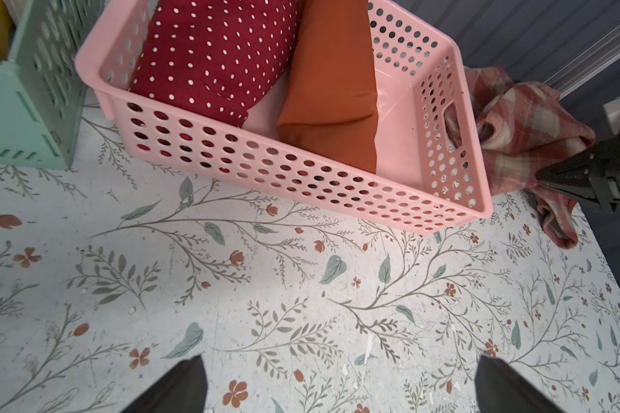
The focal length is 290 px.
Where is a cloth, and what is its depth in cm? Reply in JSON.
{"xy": [327, 122], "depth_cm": 27.3}
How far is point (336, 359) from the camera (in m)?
0.247
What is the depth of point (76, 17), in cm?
21.7
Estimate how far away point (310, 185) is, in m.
0.259
